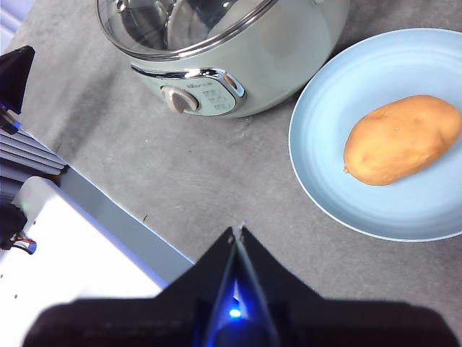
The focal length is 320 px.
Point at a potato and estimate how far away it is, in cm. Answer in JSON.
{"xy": [402, 139], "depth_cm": 25.5}
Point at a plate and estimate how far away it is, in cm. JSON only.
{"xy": [339, 188], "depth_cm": 31.7}
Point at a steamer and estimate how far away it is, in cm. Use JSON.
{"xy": [238, 50], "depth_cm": 26.8}
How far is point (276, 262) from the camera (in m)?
0.100
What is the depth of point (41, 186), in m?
0.505
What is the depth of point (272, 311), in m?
0.070
